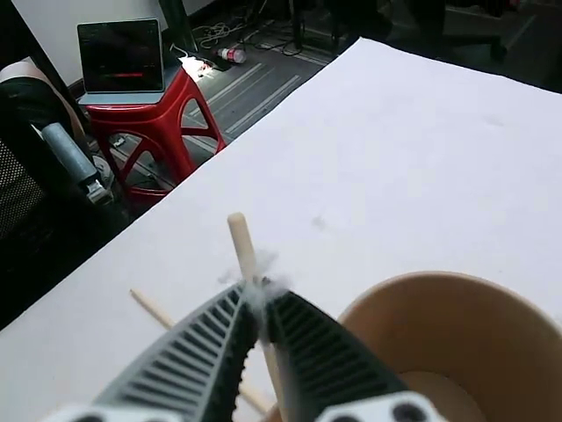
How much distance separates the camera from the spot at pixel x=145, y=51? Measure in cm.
~114.1 cm.
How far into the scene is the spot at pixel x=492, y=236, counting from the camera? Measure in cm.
~35.1 cm.
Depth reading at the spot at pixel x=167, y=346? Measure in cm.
~9.6 cm.
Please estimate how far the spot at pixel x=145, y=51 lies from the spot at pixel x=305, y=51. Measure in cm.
~112.1 cm.
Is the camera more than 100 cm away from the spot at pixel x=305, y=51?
Yes.
